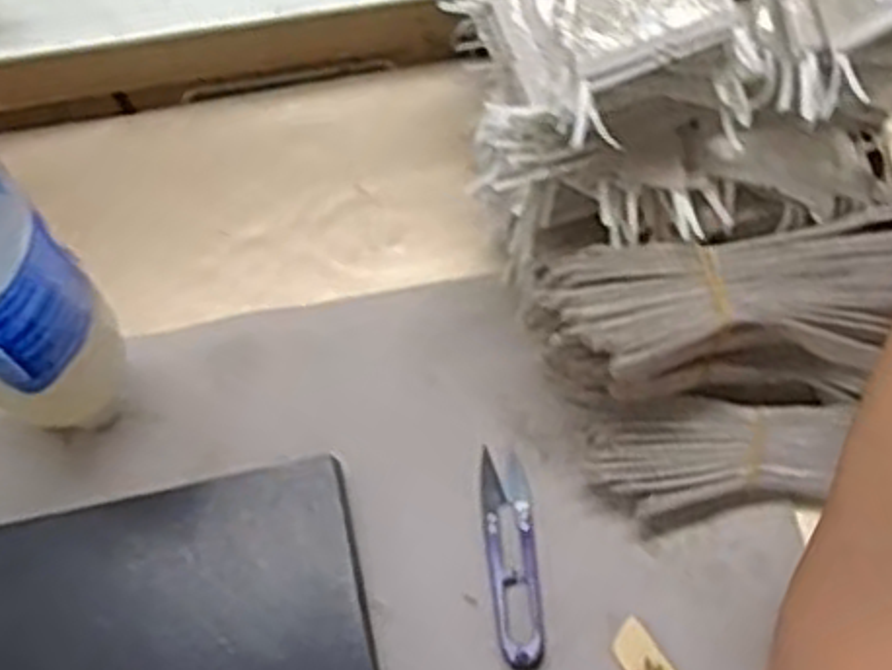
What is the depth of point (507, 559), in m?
0.52
